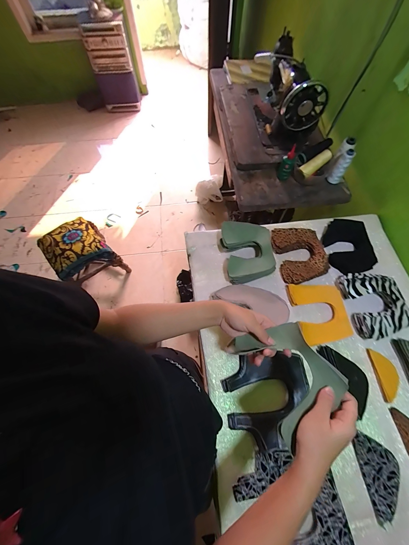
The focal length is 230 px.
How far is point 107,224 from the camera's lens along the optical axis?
5.459 ft

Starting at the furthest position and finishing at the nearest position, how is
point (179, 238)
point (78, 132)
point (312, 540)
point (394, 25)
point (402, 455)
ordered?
point (78, 132), point (179, 238), point (394, 25), point (402, 455), point (312, 540)

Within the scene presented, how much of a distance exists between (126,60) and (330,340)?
274.2 cm

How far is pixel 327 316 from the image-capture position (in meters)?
0.59

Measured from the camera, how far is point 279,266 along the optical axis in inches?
26.08

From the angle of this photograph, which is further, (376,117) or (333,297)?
(376,117)

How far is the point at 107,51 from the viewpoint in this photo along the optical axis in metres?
1.92

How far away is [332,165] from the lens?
77.2 cm

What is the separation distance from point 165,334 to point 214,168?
1918 millimetres

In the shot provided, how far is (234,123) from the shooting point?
90.2 cm

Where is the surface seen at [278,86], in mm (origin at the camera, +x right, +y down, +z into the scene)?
(311, -778, 942)

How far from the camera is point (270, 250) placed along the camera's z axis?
61.3cm

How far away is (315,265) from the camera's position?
624 mm

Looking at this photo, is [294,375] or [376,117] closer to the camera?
[294,375]

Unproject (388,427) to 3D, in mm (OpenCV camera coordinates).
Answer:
(398, 337, 489)

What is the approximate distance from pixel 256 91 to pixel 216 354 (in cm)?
116.2

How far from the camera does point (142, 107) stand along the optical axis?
2.25 meters

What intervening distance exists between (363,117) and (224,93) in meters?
0.58

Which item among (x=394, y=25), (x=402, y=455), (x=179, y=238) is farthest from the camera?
(x=179, y=238)

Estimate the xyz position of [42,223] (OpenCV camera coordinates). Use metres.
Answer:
(-1.219, -0.370, 1.697)

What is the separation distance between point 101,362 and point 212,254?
1.618 feet

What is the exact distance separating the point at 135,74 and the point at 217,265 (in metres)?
2.53

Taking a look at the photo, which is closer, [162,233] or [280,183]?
[280,183]
